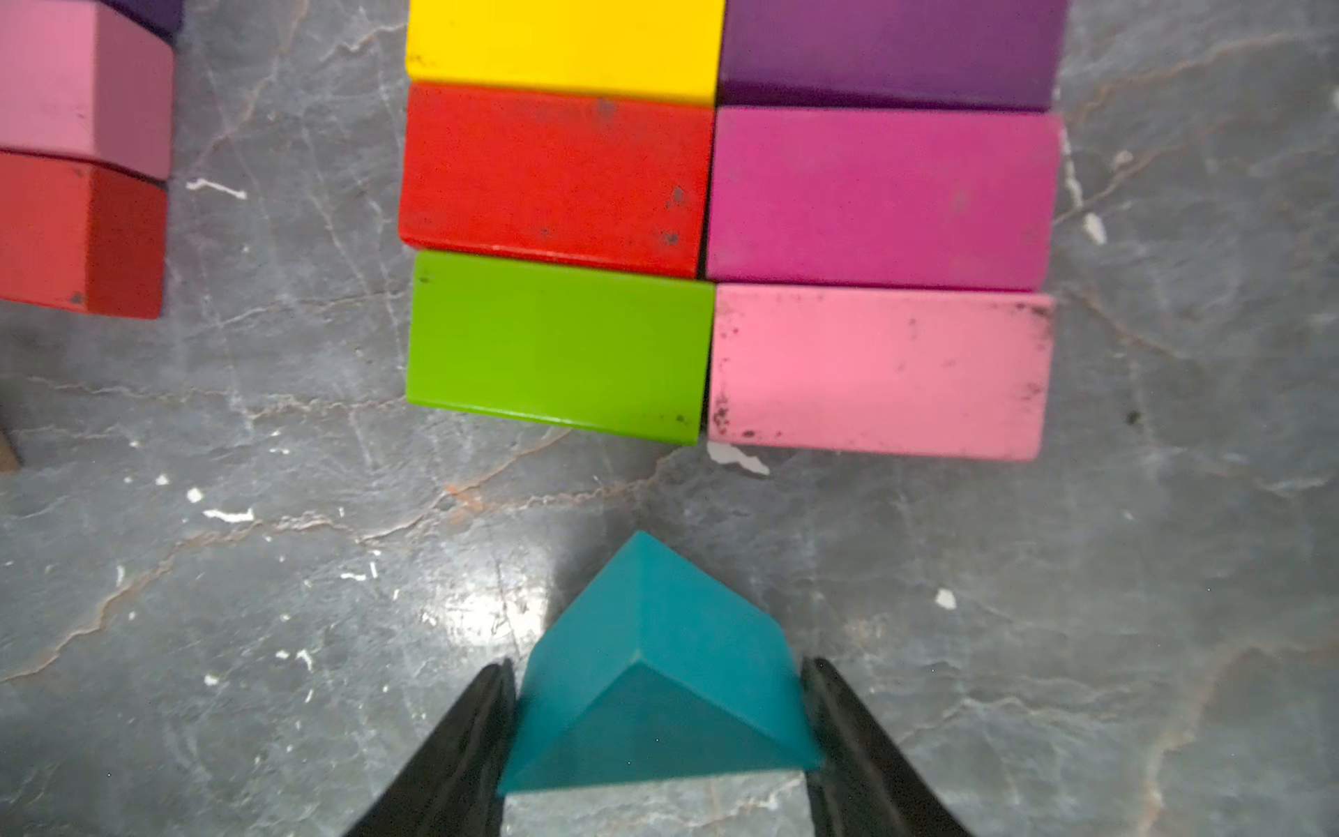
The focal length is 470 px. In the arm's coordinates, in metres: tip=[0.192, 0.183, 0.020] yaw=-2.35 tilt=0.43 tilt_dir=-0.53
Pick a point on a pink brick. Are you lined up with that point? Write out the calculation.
Pink brick: pixel (918, 373)
Where the gripper would land: (666, 646)
Error right in the picture ≈ 0.048 m
Error up in the picture ≈ 0.059 m
Picture right, in the arm's axes = (cos(yaw), sin(yaw)) = (cos(-2.35), sin(-2.35)) = (-0.703, -0.711)
Picture up, in the arm's axes = (-sin(yaw), cos(yaw)) = (0.711, -0.703)
Move = error right * picture right + error up * picture up = 0.048 * (-0.703, -0.711) + 0.059 * (0.711, -0.703) = (0.008, -0.076) m
New position = tip + move = (0.192, 0.183) + (0.008, -0.076) = (0.200, 0.107) m
Distance to move = sqrt(0.008^2 + (-0.076)^2) = 0.076 m
Lined up (within 0.02 m)? 0.076 >= 0.02, so no
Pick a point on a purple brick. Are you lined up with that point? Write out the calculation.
Purple brick: pixel (806, 54)
Where the gripper would land: (666, 646)
Error right in the picture ≈ 0.028 m
Error up in the picture ≈ 0.113 m
Picture right, in the arm's axes = (cos(yaw), sin(yaw)) = (cos(-2.35), sin(-2.35)) = (-0.703, -0.711)
Picture up, in the arm's axes = (-sin(yaw), cos(yaw)) = (0.711, -0.703)
Move = error right * picture right + error up * picture up = 0.028 * (-0.703, -0.711) + 0.113 * (0.711, -0.703) = (0.061, -0.099) m
New position = tip + move = (0.192, 0.183) + (0.061, -0.099) = (0.253, 0.084) m
Distance to move = sqrt(0.061^2 + (-0.099)^2) = 0.116 m
Lined up (within 0.02 m)? 0.116 >= 0.02, so no
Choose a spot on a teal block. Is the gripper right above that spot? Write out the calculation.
Teal block: pixel (713, 699)
Where the gripper would land: (666, 646)
Error right in the picture ≈ 0.011 m
Error up in the picture ≈ 0.013 m, ignoring height (the point only appears below the landing spot because of the viewpoint)
Picture right, in the arm's axes = (cos(yaw), sin(yaw)) = (cos(-2.35), sin(-2.35)) = (-0.703, -0.711)
Picture up, in the arm's axes = (-sin(yaw), cos(yaw)) = (0.711, -0.703)
Move = error right * picture right + error up * picture up = 0.011 * (-0.703, -0.711) + 0.013 * (0.711, -0.703) = (0.002, -0.017) m
New position = tip + move = (0.192, 0.183) + (0.002, -0.017) = (0.194, 0.166) m
Distance to move = sqrt(0.002^2 + (-0.017)^2) = 0.017 m
Lined up (within 0.02 m)? 0.017 < 0.02, so yes
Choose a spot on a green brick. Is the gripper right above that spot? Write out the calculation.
Green brick: pixel (555, 344)
Where the gripper would land: (666, 646)
Error right in the picture ≈ -0.020 m
Error up in the picture ≈ 0.064 m
Picture right, in the arm's axes = (cos(yaw), sin(yaw)) = (cos(-2.35), sin(-2.35)) = (-0.703, -0.711)
Picture up, in the arm's axes = (-sin(yaw), cos(yaw)) = (0.711, -0.703)
Move = error right * picture right + error up * picture up = -0.020 * (-0.703, -0.711) + 0.064 * (0.711, -0.703) = (0.060, -0.031) m
New position = tip + move = (0.192, 0.183) + (0.060, -0.031) = (0.252, 0.152) m
Distance to move = sqrt(0.060^2 + (-0.031)^2) = 0.068 m
Lined up (within 0.02 m)? 0.068 >= 0.02, so no
